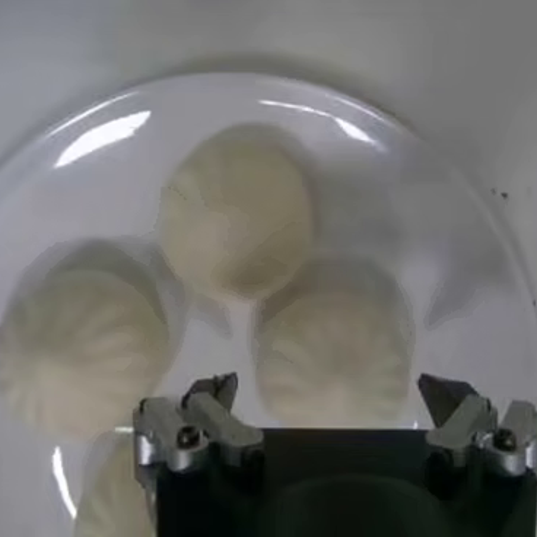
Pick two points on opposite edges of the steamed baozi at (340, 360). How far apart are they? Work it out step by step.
Physical size ≈ 8.0 cm
Edges: (257, 360), (409, 360)
Apparent size = 409 − 257 = 152 px
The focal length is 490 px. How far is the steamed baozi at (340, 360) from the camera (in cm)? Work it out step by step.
Distance from the camera = focal length × physical size / apparent size = 490 × 8.0 / 152 = 25.8 cm
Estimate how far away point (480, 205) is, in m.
0.255
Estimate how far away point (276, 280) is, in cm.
24.9
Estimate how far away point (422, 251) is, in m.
0.264
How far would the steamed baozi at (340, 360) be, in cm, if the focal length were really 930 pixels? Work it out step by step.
Distance from the camera = focal length × physical size / apparent size = 930 × 8.0 / 152 = 48.9 cm
